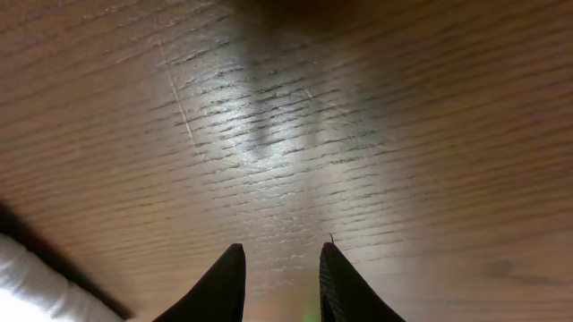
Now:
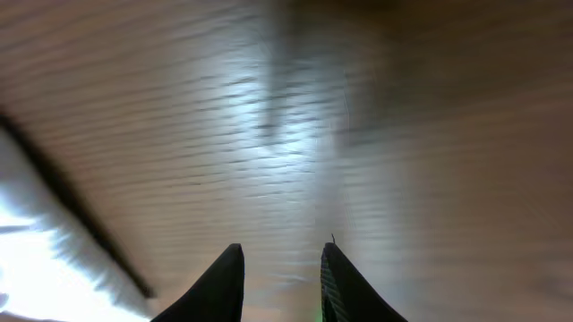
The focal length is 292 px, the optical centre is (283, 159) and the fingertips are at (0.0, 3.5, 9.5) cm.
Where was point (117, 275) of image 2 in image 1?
[80, 299]
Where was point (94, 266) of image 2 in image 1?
[48, 293]
